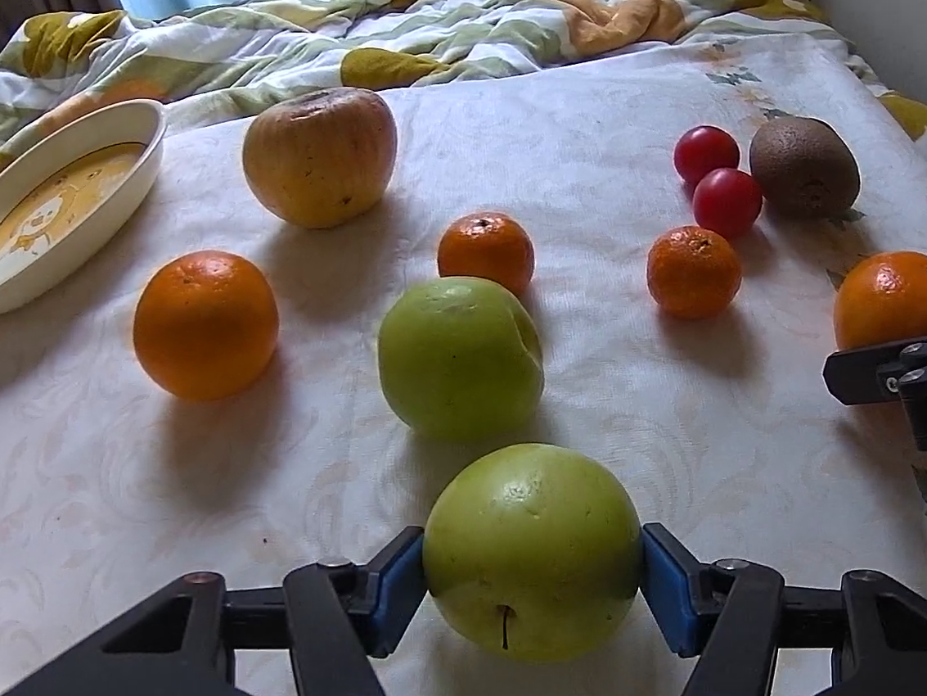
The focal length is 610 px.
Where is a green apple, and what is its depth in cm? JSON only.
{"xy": [532, 539], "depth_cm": 12.0}
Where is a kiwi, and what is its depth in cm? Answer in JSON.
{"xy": [804, 169], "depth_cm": 22.8}
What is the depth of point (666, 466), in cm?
18.6
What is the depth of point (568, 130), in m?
0.297
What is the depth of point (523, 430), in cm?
19.6
